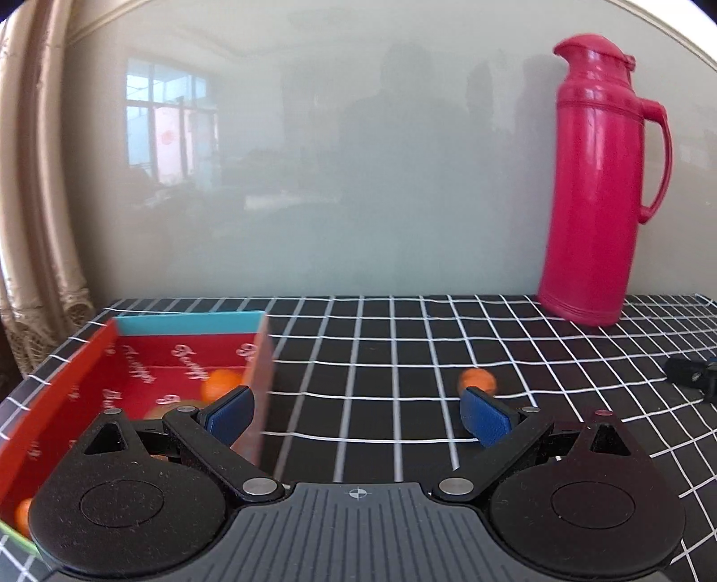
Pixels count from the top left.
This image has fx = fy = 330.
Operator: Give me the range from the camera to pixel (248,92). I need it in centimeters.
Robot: It's about 37.3 centimeters away.
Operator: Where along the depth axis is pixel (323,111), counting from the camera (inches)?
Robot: 15.2 inches.
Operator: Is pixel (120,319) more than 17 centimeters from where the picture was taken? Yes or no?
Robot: yes
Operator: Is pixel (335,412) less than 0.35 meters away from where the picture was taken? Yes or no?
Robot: yes
